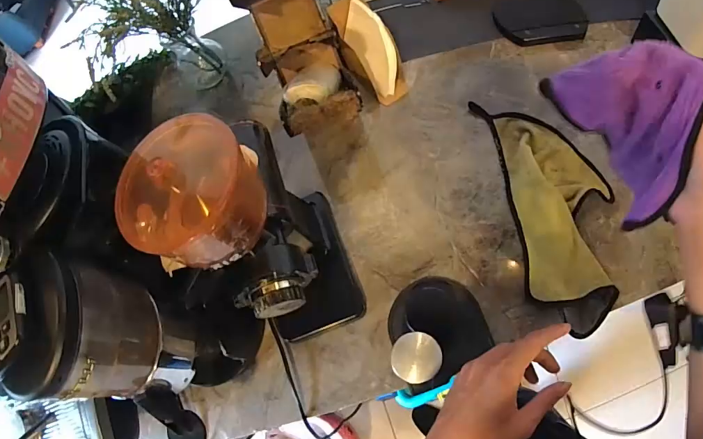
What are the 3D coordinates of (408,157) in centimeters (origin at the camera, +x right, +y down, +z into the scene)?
(8.5, -9.6, 64.9)

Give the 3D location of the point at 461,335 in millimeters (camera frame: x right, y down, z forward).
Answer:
(145, 152, 536)

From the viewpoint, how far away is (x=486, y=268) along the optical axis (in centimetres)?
56.1

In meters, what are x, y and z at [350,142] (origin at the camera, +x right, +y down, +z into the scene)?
(-0.003, -0.123, 0.677)

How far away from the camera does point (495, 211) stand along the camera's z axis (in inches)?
23.28

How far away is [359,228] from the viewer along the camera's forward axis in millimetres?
625

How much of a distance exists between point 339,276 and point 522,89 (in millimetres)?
425

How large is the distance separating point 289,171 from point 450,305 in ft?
1.088

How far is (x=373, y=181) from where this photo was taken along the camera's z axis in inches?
25.41

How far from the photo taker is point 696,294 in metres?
0.282

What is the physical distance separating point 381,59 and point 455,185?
0.241 metres

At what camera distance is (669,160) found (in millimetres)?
281

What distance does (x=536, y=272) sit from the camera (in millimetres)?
529

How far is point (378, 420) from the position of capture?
140.6cm

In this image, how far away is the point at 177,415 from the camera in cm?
41.9
